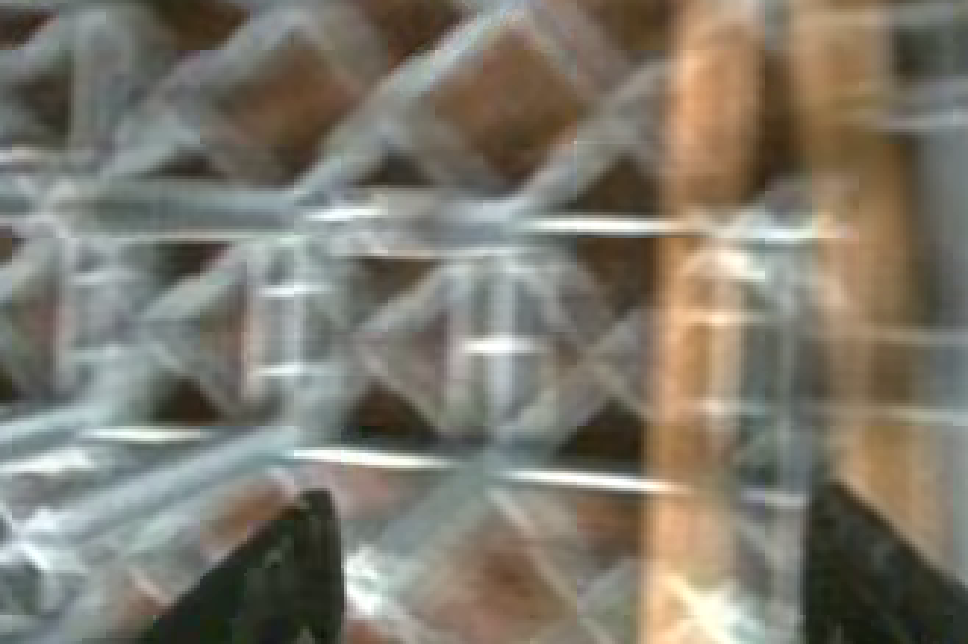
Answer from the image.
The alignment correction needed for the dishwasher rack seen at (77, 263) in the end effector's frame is 12.4 centimeters left and 4.5 centimeters down.
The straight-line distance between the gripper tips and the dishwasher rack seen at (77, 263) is 18.8 centimeters.
